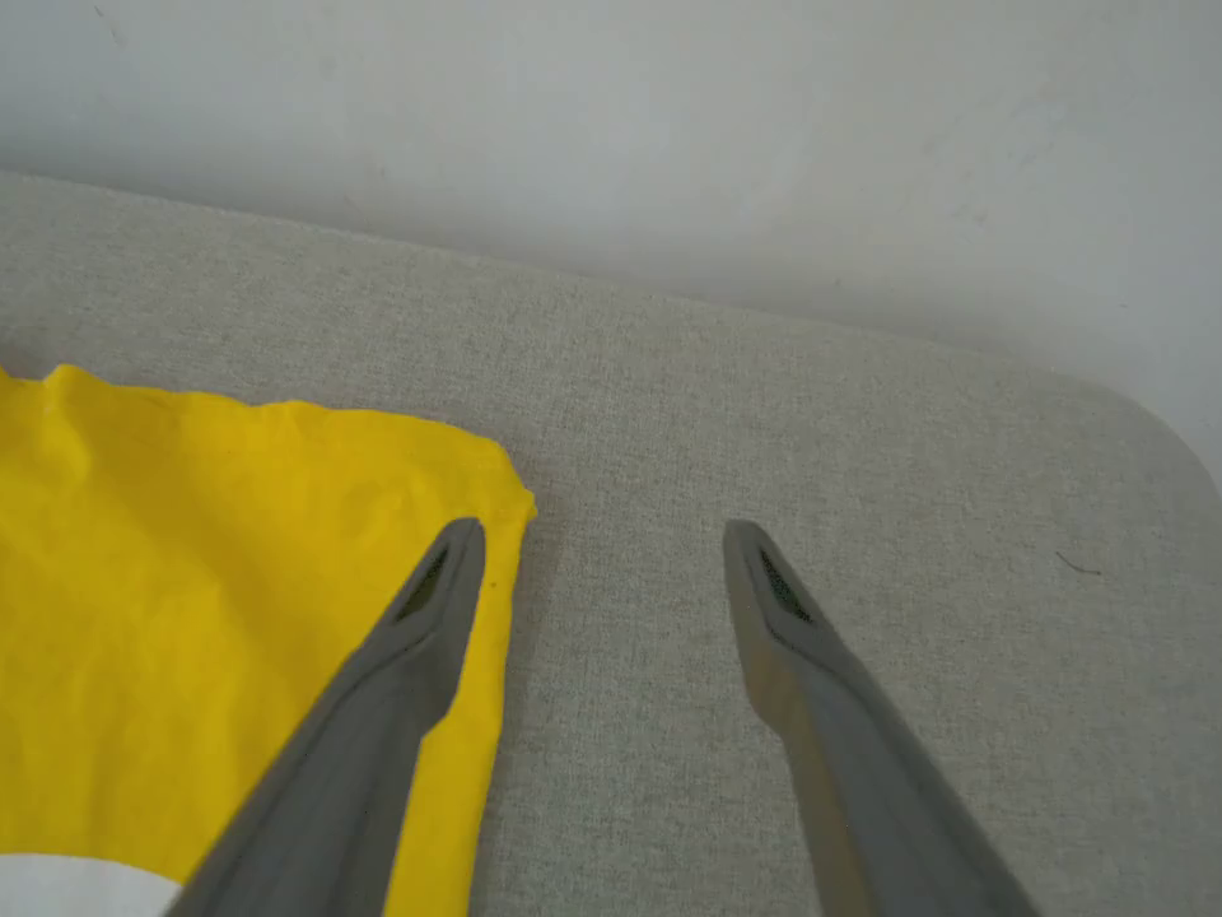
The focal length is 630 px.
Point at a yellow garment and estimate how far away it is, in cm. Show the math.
Position in the image: (107, 558)
Endpoints: (93, 856), (166, 392)
Size in pixels = sqrt((166 - 93)^2 + (856 - 392)^2) = 470 px
Physical size: about 13.9 cm
Distance = focal length * physical size / size in pixels = 630 * 13.9 / 470 = 18.6 cm
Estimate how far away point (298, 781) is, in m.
0.061
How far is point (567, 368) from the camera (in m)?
0.248
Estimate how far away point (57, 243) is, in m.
0.248
